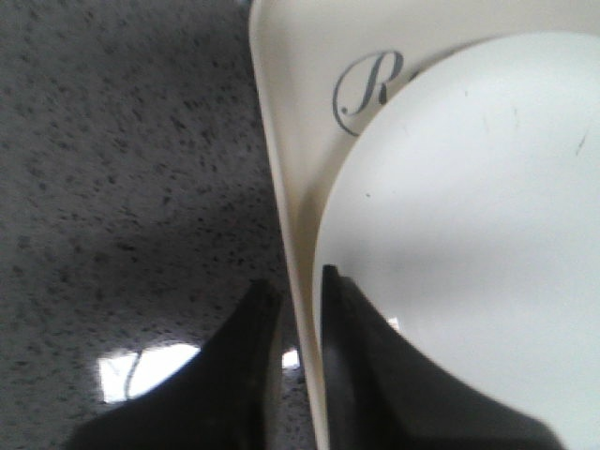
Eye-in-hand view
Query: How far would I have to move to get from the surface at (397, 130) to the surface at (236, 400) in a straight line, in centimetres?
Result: 12.8 centimetres.
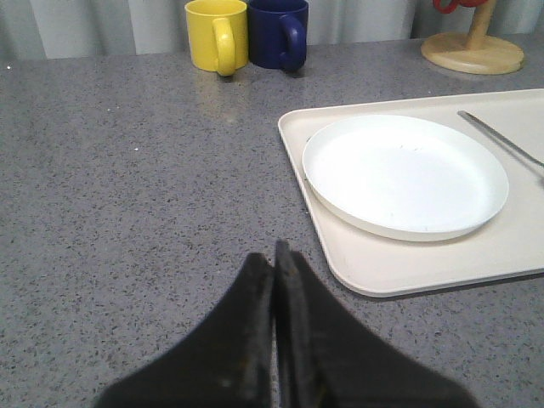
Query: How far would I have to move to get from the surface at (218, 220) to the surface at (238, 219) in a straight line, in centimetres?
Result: 1.8 centimetres.
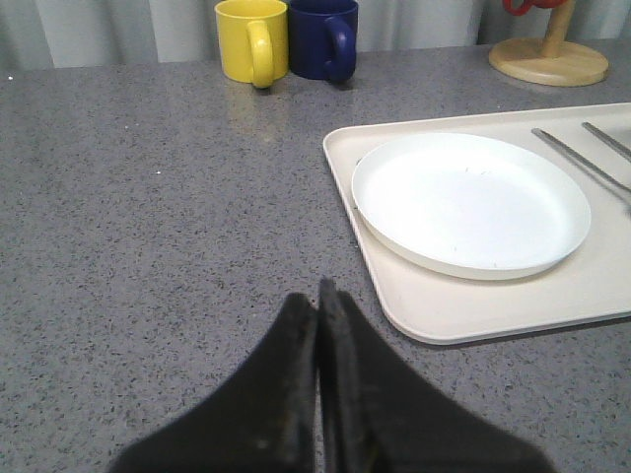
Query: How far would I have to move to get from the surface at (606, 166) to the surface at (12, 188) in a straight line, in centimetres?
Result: 53.9 centimetres.
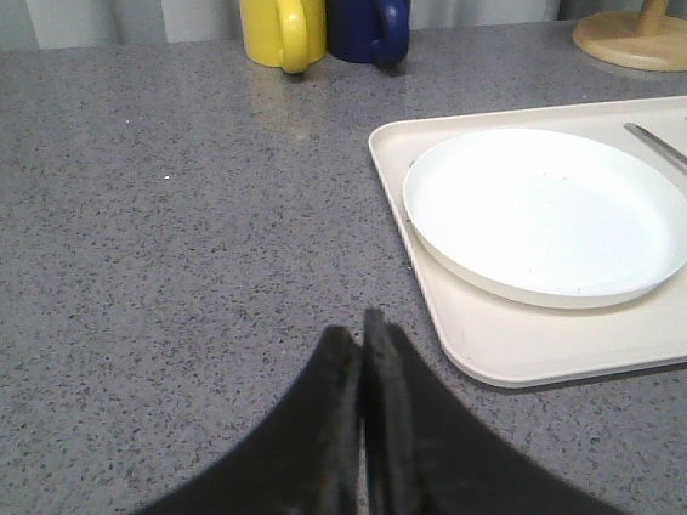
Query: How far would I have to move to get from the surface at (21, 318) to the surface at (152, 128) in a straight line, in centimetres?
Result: 22.1 centimetres.
